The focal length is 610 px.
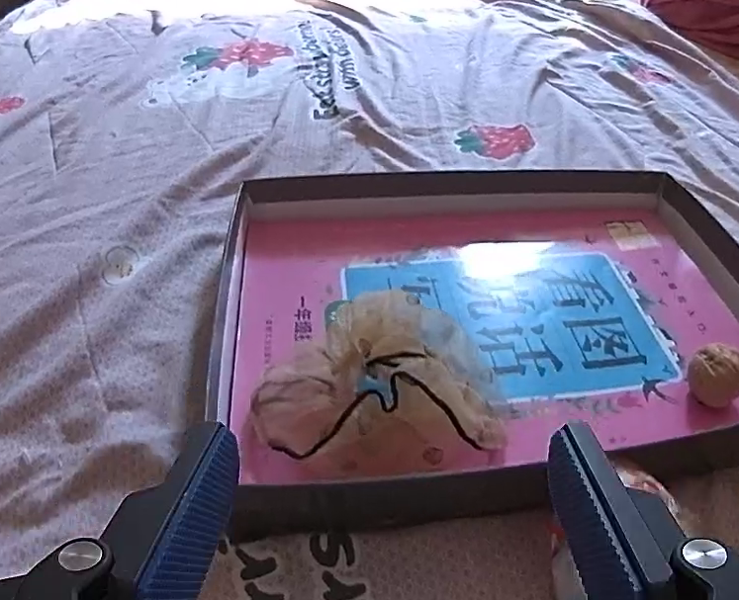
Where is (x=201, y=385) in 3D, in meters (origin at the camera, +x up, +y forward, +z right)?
(-0.041, 0.286, -0.081)

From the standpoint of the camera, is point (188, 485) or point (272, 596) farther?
point (272, 596)

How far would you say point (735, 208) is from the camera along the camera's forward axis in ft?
1.369

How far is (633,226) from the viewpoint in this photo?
1.292 ft

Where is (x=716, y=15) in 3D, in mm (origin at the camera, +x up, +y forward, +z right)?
(426, 737, 519)

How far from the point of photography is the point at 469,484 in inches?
8.59

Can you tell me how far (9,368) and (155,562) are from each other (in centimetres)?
25.8

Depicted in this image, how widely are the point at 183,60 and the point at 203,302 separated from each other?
37.7 cm

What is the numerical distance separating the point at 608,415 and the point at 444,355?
0.088 meters

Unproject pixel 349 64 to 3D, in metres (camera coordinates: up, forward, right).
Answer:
(0.238, 0.587, -0.022)

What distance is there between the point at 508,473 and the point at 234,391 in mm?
132

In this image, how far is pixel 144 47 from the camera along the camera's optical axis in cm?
62.0

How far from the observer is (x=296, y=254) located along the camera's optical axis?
14.45 inches

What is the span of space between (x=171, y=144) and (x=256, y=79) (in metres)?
0.138

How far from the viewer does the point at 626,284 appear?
1.143ft

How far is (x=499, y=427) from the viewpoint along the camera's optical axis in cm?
24.3

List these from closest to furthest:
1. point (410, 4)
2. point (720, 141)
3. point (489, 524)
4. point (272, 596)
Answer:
point (272, 596), point (489, 524), point (720, 141), point (410, 4)

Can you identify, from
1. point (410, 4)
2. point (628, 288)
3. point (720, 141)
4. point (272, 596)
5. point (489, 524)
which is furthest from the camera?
point (410, 4)

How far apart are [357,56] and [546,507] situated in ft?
1.688

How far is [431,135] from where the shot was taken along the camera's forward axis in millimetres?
493

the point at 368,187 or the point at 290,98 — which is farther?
the point at 290,98

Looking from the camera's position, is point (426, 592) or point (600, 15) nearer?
point (426, 592)

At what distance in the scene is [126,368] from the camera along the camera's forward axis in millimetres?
292
